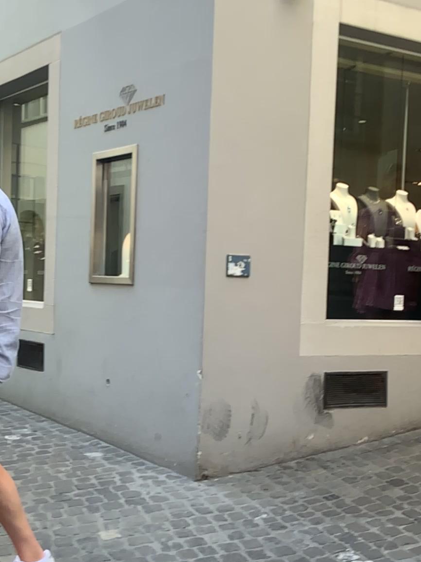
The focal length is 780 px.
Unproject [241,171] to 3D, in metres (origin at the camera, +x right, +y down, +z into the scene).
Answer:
(0.17, -0.59, 4.20)

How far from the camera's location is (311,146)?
4384mm

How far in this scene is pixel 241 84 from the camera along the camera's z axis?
4181mm

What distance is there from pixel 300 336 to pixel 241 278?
0.51 meters

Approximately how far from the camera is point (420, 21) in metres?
4.70

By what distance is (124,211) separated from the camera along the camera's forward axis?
4.84 meters

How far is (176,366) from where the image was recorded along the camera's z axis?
4.31 metres

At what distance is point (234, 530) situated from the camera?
342cm

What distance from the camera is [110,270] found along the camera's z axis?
504cm

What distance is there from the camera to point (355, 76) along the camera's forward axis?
194 inches

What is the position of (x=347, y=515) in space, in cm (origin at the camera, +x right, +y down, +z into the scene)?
(64, 109, 355)

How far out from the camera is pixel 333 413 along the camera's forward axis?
451 cm

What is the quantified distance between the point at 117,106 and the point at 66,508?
251 centimetres

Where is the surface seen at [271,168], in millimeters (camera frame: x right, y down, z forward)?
(336, -622, 4299)

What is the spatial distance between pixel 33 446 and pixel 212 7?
277cm
